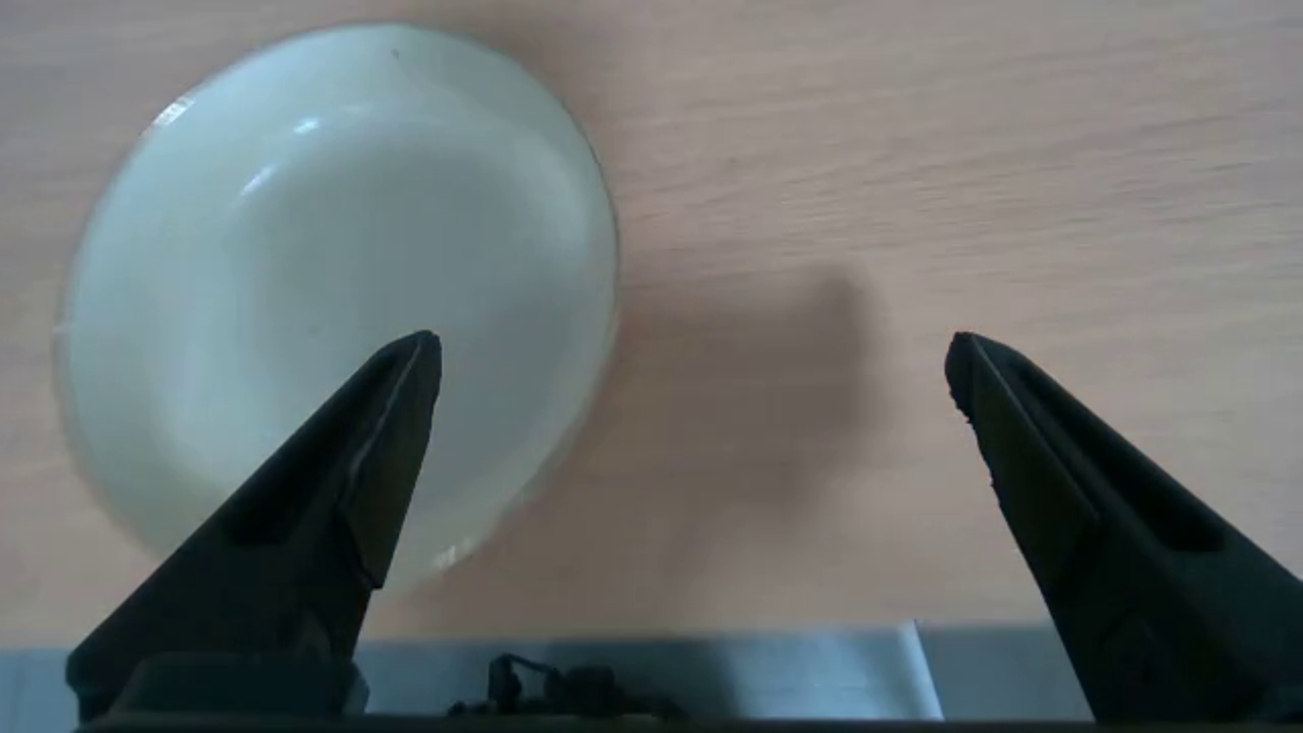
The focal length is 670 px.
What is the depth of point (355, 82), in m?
0.190
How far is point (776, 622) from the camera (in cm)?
14.7
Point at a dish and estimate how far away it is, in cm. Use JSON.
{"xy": [336, 286], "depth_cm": 18.4}
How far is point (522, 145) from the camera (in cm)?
19.0
